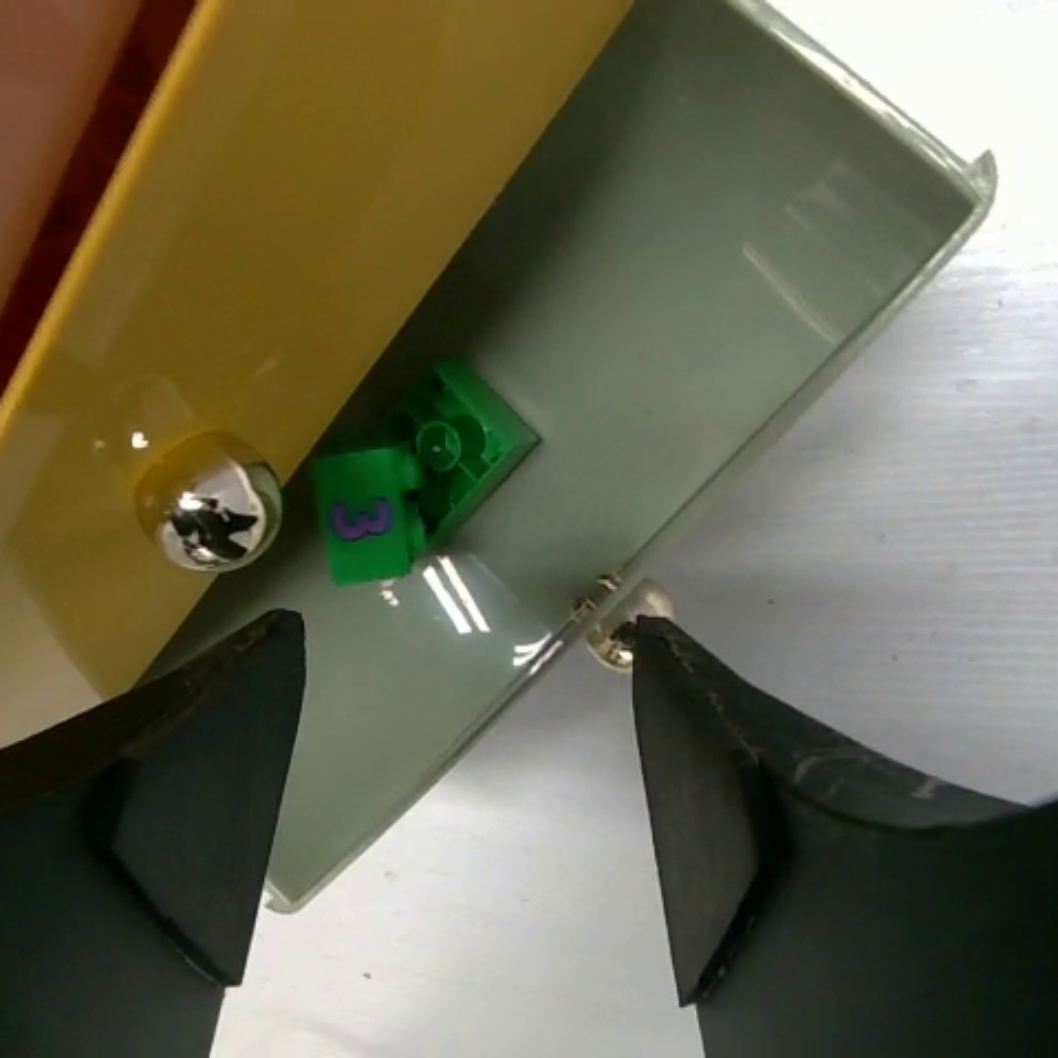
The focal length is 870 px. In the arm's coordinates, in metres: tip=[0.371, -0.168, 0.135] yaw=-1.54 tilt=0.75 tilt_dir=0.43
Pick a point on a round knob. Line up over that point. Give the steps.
Round knob: at (199, 503)
Spot straight below the gripper: (622, 516)
Error right in the image ≈ -0.033 m
Error up in the image ≈ 0.025 m
Image right, in the arm's axes = (cos(yaw), sin(yaw)) = (cos(-1.54), sin(-1.54)) = (0.031, -1.000)
Image up, in the arm's axes = (-sin(yaw), cos(yaw)) = (1.000, 0.031)
Move = error right * image right + error up * image up = -0.033 * (0.031, -1.000) + 0.025 * (1.000, 0.031) = (0.024, 0.034) m
Target = tip + move = (0.371, -0.168) + (0.024, 0.034) = (0.395, -0.134) m
Distance to move = sqrt(0.024^2 + 0.034^2) = 0.042 m
Lined up before moving (within 0.02 m)? 0.042 >= 0.02, so no
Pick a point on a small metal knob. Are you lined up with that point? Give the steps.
Small metal knob: at (616, 640)
Spot straight below the gripper: (622, 516)
Error right in the image ≈ 0.014 m
Error up in the image ≈ -0.017 m
Image right, in the arm's axes = (cos(yaw), sin(yaw)) = (cos(-1.54), sin(-1.54)) = (0.031, -1.000)
Image up, in the arm's axes = (-sin(yaw), cos(yaw)) = (1.000, 0.031)
Move = error right * image right + error up * image up = 0.014 * (0.031, -1.000) + (-0.017) * (1.000, 0.031) = (-0.017, -0.015) m
Target = tip + move = (0.371, -0.168) + (-0.017, -0.015) = (0.354, -0.183) m
Distance to move = sqrt((-0.017)^2 + (-0.015)^2) = 0.023 m
Lined up (within 0.02 m)? 0.023 >= 0.02, so no
